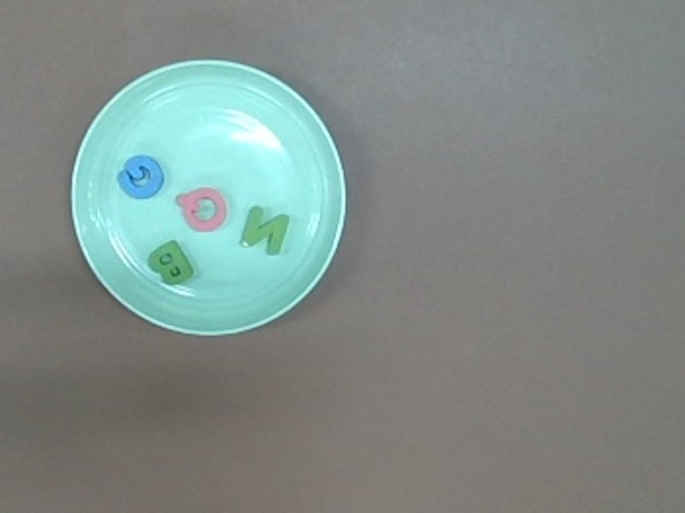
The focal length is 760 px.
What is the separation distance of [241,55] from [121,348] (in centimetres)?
24.1

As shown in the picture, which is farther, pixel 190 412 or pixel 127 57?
pixel 190 412

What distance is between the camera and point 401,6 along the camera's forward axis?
0.56 metres

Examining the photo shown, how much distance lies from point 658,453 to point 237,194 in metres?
0.39

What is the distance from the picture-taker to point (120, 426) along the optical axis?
1.917 ft

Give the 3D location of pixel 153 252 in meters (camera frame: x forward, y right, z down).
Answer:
(0.559, -0.143, -0.003)

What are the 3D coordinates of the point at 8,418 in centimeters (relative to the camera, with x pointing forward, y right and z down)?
(57.8, -26.9, 13.1)

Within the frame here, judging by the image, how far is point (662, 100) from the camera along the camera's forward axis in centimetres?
57.7

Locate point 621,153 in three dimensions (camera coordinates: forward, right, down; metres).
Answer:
(0.580, 0.202, -0.075)

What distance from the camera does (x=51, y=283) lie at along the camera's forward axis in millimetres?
565

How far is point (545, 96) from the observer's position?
1.872ft

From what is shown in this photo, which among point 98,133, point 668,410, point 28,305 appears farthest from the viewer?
point 668,410

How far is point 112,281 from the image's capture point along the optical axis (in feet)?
1.78

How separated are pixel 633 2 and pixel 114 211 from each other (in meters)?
0.40

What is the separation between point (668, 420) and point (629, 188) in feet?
0.60

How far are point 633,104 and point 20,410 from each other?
1.712 feet

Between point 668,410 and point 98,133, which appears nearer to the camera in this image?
point 98,133

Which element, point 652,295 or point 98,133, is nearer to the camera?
point 98,133

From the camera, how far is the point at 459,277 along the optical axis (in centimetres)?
58.5

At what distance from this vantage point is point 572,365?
1.970ft

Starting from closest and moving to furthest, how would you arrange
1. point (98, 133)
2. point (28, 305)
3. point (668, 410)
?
1. point (98, 133)
2. point (28, 305)
3. point (668, 410)

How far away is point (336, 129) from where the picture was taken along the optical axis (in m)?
0.56

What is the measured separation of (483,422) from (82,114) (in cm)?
38.8
